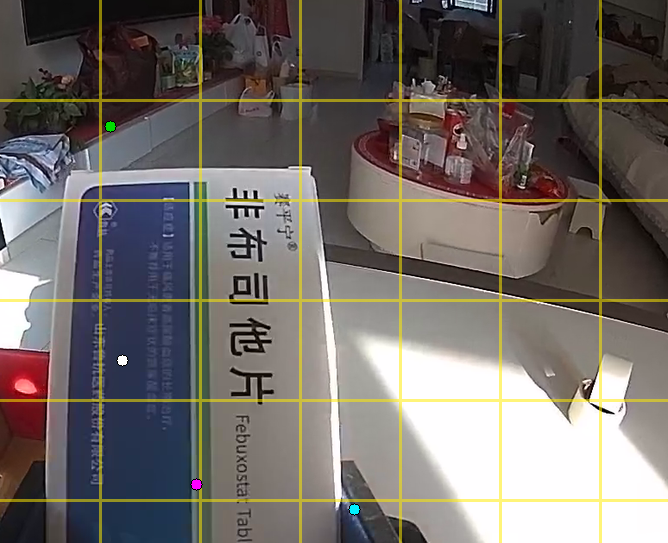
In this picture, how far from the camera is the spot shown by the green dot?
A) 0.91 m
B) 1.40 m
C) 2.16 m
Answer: C)
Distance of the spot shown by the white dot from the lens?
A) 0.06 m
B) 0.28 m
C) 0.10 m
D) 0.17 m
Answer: C)
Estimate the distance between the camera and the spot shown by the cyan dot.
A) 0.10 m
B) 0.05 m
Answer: A)
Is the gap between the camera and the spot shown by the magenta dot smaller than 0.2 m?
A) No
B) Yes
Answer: B)
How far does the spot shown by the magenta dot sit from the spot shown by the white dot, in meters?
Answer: 0.03 m.
